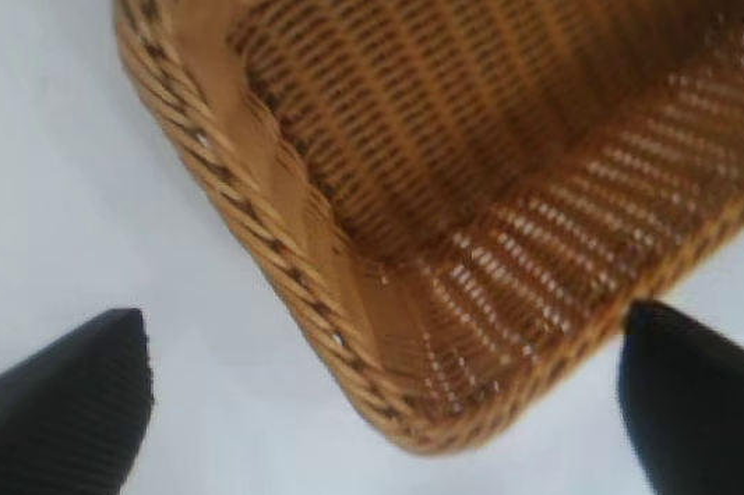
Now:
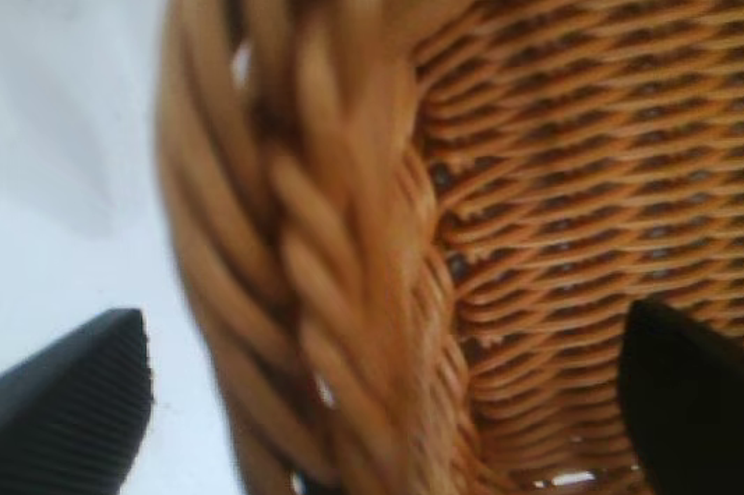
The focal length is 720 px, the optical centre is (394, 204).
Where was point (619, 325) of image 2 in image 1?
[402, 151]
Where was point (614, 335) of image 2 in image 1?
[404, 161]
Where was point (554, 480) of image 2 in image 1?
[407, 256]
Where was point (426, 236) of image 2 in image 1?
[278, 135]
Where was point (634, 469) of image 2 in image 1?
[451, 235]
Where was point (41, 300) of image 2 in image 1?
[95, 234]
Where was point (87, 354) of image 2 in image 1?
on the gripper
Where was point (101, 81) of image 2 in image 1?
[89, 112]
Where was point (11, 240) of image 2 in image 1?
[71, 206]
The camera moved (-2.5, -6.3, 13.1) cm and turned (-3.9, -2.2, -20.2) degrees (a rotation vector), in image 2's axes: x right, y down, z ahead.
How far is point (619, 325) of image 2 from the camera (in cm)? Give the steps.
Match in image 1: (402, 151)
Lens distortion: small
With the camera's turn undone = (402, 151) rotated by (3.9, 2.2, 20.2) degrees = (456, 113)
Disparity in y = 113 - 325 = -212 px
Pixels from centre = 113 - 204 = -91 px
Depth = (focal length · move down - pixels from centre · move ahead) / disparity = (720 · (-6.3) - (-91) · 13.1) / (-212) = (-4536 - (-1192.1)) / (-212) = -3343.9 / (-212) = 15.8 cm
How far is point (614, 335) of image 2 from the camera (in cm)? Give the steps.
Match in image 1: (404, 161)
Lens distortion: small
With the camera's turn undone = (404, 161) rotated by (3.9, 2.2, 20.2) degrees = (454, 123)
Disparity in y = 123 - 335 = -212 px
Pixels from centre = 123 - 204 = -81 px
Depth = (focal length · move down - pixels from centre · move ahead) / disparity = (720 · (-6.3) - (-81) · 13.1) / (-212) = (-4536 - (-1061.1)) / (-212) = -3474.9 / (-212) = 16.4 cm
